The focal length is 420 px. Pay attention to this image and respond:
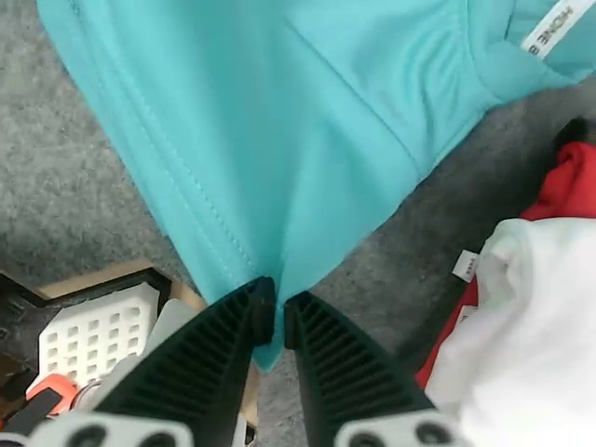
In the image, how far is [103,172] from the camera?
0.196m

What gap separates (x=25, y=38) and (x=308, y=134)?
0.409ft

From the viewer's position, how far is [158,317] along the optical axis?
8.50 inches

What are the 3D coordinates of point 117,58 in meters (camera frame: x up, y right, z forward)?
(0.060, -0.066, 0.159)

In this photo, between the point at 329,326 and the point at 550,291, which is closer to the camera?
the point at 329,326

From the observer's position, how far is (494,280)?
0.526 ft

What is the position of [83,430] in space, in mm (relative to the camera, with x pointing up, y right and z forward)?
(-35, -35, 71)

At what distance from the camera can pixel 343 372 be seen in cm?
9.4

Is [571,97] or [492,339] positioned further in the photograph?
[571,97]

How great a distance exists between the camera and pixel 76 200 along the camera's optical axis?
0.656 feet

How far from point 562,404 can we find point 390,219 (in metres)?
0.100

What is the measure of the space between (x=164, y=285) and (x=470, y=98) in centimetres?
16.7

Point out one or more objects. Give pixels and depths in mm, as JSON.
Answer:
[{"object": "small white label", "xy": [550, 28], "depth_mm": 164}]

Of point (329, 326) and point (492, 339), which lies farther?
point (492, 339)

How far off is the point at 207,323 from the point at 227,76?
0.097 metres

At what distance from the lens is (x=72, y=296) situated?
0.218 meters

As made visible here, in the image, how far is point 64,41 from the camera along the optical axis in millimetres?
170

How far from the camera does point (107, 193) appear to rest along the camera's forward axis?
19.9cm
